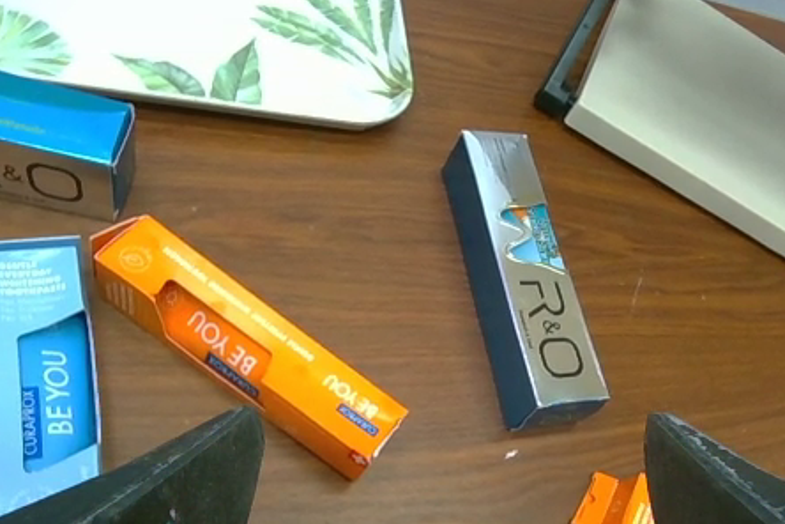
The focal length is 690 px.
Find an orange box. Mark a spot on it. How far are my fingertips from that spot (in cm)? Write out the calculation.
Where the fingertips would meet: pixel (450, 427), depth ~ 14.8 cm
Orange box: pixel (152, 277), depth ~ 31.9 cm
Forward = object depth - fingertip depth = 31.9 - 14.8 = 17.1 cm
Right of the fingertips ~ -14.8 cm
Down from the fingertips ~ -4.1 cm
Total distance = sqrt(forward**2 + right**2 + down**2) = sqrt(17.1**2 + (-14.8)**2 + (-4.1)**2) = 23.0 cm
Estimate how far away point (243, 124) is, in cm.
42.3
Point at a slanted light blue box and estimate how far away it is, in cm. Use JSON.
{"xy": [43, 404], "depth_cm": 28.4}
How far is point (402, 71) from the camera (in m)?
0.477
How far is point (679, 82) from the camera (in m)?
0.581
